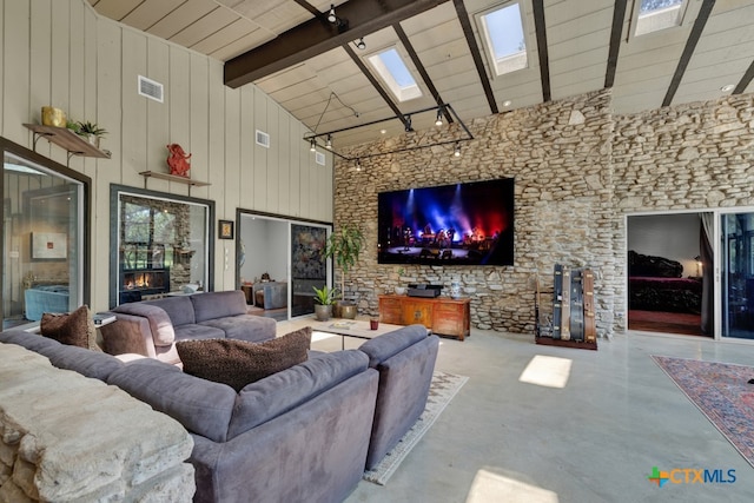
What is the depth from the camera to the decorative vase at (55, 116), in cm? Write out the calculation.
Edge pixels: (41, 116), (66, 116)
Actual span across the view ~ 20.7 cm
Apparent span = 66 - 41 = 25 px
Focal length ~ 340 px
Depth = focal length * actual span / apparent span = 340 * 20.7 / 25 = 281.5 cm
